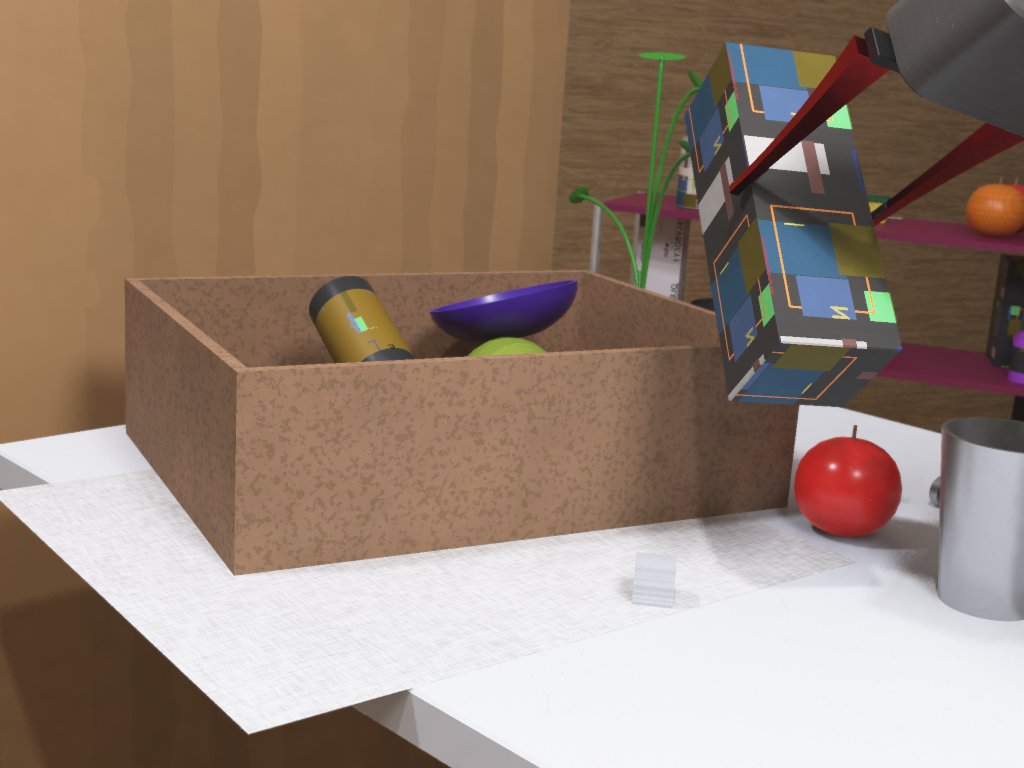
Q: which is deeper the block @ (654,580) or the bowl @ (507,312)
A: bowl
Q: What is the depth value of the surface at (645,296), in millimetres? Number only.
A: 1066
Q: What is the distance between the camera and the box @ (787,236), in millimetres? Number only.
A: 698
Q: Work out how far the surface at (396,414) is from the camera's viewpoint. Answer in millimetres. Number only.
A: 774
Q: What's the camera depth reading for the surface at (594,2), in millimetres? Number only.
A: 3599
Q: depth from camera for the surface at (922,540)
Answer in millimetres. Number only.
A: 885
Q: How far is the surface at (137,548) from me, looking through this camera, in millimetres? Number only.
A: 782
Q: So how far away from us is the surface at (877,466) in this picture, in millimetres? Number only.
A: 855
